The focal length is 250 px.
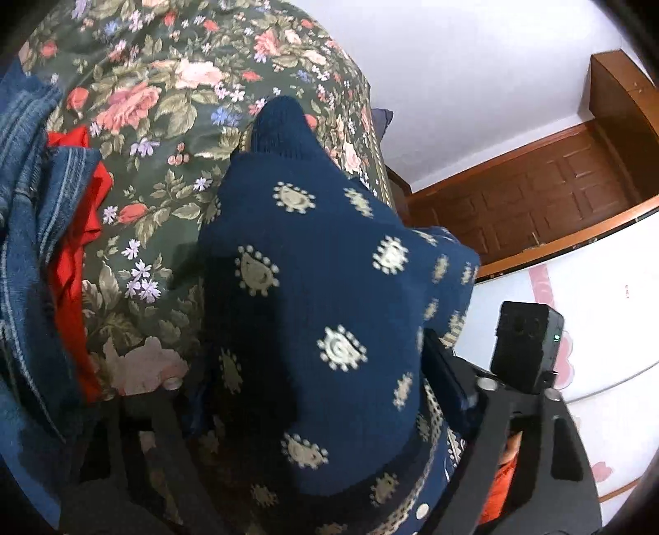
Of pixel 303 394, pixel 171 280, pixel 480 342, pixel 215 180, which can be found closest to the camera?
pixel 303 394

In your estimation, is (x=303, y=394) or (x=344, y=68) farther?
(x=344, y=68)

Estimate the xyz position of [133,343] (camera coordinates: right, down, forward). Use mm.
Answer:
(-95, 38, 91)

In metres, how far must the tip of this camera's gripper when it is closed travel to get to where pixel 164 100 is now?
0.225

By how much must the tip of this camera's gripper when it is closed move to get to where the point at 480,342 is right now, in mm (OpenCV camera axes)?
(735, 339, 896)

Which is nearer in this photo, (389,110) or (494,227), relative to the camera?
(389,110)

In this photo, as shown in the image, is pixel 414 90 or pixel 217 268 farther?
pixel 414 90

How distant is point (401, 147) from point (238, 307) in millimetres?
1856

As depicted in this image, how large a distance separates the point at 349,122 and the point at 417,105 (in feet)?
4.061

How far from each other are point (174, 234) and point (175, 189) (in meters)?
0.036

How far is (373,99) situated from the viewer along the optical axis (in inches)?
46.81

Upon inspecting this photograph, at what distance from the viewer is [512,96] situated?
40.85 inches

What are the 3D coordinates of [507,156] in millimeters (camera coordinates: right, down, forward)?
(1426, -874, 1509)

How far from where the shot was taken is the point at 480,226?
1.611m

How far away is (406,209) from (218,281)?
212.4 centimetres

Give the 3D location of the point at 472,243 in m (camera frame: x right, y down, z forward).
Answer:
(1.051, -0.167, 1.640)

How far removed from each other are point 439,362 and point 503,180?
205.4 cm

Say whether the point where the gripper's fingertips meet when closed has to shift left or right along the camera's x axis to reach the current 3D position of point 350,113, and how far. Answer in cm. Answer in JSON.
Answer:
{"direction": "right", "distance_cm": 3.5}

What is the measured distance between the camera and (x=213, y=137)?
16.5cm

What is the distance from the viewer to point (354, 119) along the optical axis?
14.78 inches

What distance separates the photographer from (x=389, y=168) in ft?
6.106

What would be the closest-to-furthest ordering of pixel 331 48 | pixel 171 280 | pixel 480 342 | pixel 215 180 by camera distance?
1. pixel 171 280
2. pixel 215 180
3. pixel 331 48
4. pixel 480 342

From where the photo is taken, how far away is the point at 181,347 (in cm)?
10.2

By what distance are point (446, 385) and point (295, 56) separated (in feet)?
1.223

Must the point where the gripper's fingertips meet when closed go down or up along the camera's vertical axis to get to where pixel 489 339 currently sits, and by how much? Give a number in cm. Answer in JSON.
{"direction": "down", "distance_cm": 32.0}

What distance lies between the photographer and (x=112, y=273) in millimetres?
104

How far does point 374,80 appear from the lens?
106.0 centimetres
